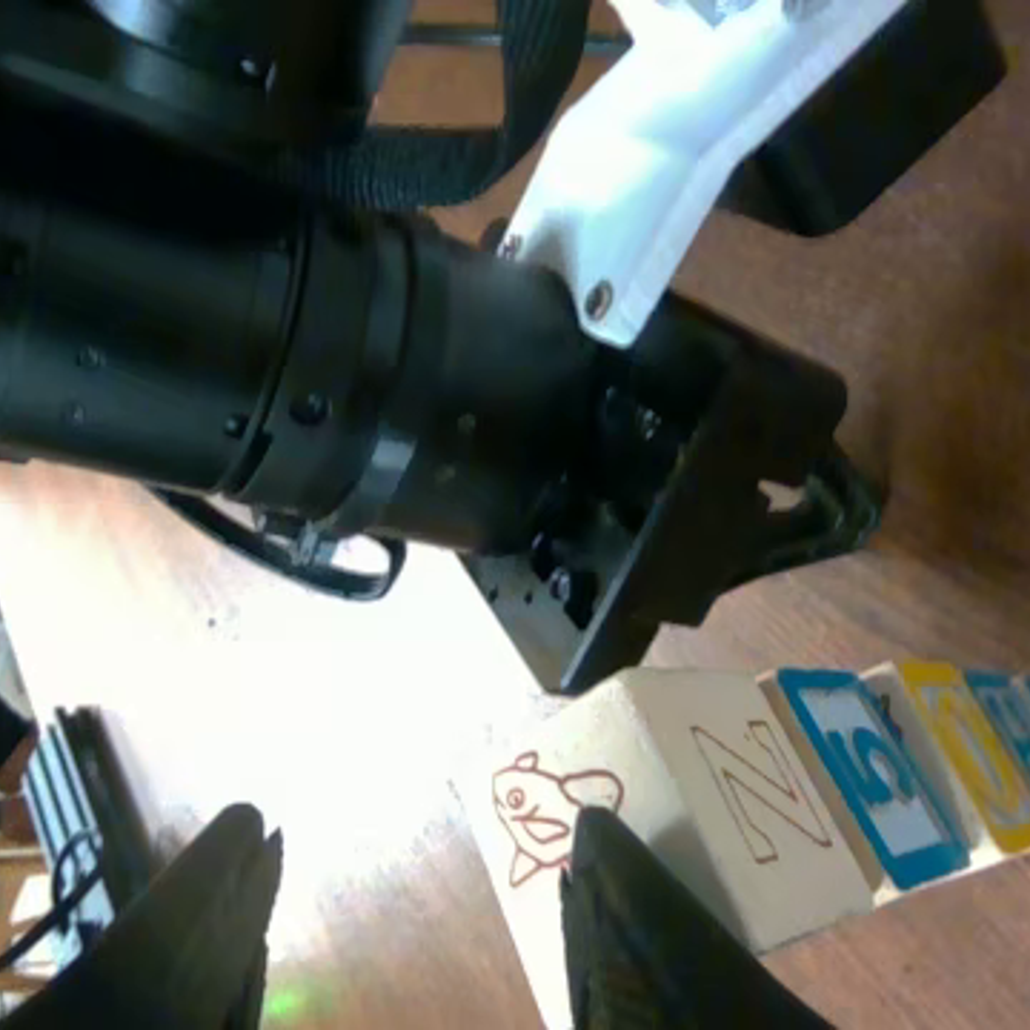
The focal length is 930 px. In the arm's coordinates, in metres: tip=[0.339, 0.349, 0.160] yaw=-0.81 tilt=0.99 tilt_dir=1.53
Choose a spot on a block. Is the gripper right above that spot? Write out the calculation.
Block: pixel (896, 828)
Going straight down, the gripper lands at: (519, 839)
Offset right in the image ≈ 0.026 m
Offset up in the image ≈ 0.000 m
Image right, in the arm's axes = (cos(yaw), sin(yaw)) = (cos(-0.81), sin(-0.81)) = (0.689, -0.724)
Image up, in the arm's axes = (-sin(yaw), cos(yaw)) = (0.724, 0.689)
Move = offset right × image right + offset up × image up = 0.026 × (0.689, -0.724) + 0.000 × (0.724, 0.689) = (0.018, -0.019) m
Target = tip + move = (0.339, 0.349) + (0.018, -0.019) = (0.357, 0.330) m
Length of the move = √(0.018² + (-0.019)²) = 0.026 m
Lined up (within 0.02 m)? 0.026 ≥ 0.02, so no
